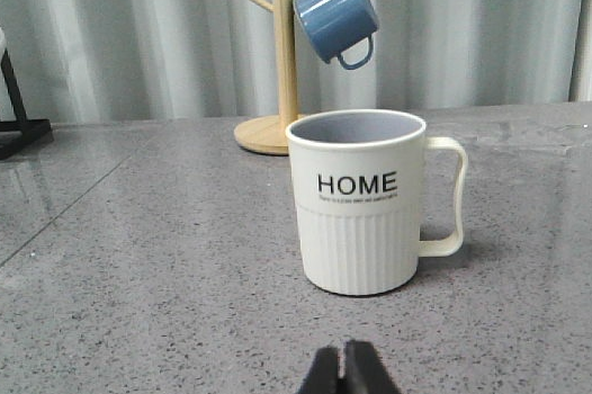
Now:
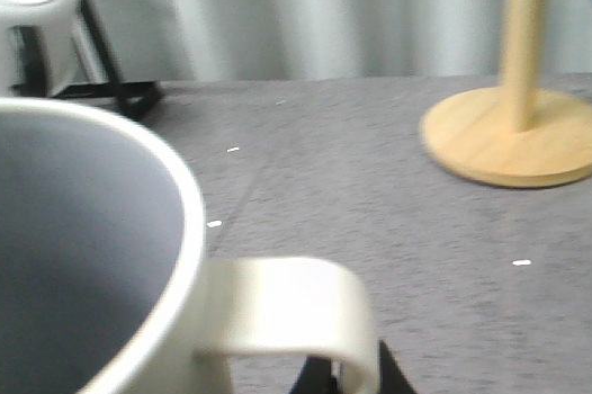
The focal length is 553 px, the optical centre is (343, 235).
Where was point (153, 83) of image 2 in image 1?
[48, 120]
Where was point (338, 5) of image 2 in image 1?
[182, 69]
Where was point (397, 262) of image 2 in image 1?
[210, 183]
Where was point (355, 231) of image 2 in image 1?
[186, 175]
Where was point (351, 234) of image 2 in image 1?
[184, 176]
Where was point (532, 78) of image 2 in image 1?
[294, 98]
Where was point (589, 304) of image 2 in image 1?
hidden
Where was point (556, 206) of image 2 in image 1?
hidden
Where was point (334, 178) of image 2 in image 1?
[176, 157]
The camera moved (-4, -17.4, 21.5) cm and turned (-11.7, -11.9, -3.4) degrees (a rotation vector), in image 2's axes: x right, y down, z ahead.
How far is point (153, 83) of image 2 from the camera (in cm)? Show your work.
Match in image 1: (48, 120)
Lens distortion: small
Without the rotation = (48, 120) rotated by (11.7, 11.9, 3.4) degrees = (179, -4)
Disparity in y = -4 - 83 = -87 px
Pixels from centre = -4 - 235 = -239 px
Depth = (focal length × move down - pixels from centre × move ahead) / disparity = (553 × (-17.4) - (-239) × 21.5) / (-87) = (-9622.2 - (-5138.5)) / (-87) = -4483.7 / (-87) = 51.5 cm
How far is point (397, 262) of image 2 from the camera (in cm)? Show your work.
Match in image 1: (210, 183)
Lens distortion: small
Without the rotation = (210, 183) rotated by (11.7, 11.9, 3.4) degrees = (331, 63)
Disparity in y = 63 - 262 = -199 px
Pixels from centre = 63 - 235 = -172 px
Depth = (focal length × move down - pixels from centre × move ahead) / disparity = (553 × (-17.4) - (-172) × 21.5) / (-199) = (-9622.2 - (-3698)) / (-199) = -5924.2 / (-199) = 29.8 cm
